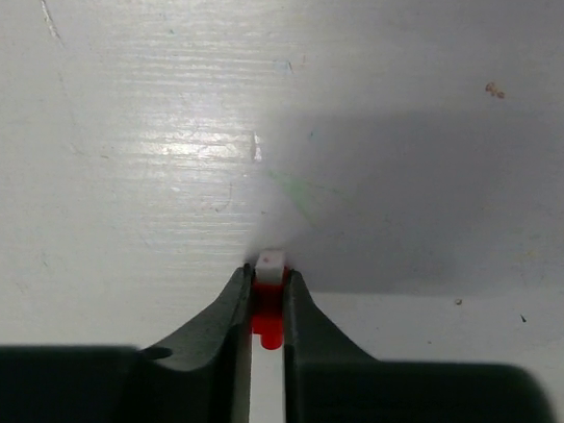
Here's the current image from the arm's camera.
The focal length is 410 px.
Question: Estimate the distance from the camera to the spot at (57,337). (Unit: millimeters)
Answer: 183 millimeters

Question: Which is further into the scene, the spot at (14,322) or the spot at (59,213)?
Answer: the spot at (14,322)

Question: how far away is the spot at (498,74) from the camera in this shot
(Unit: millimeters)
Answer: 110 millimeters

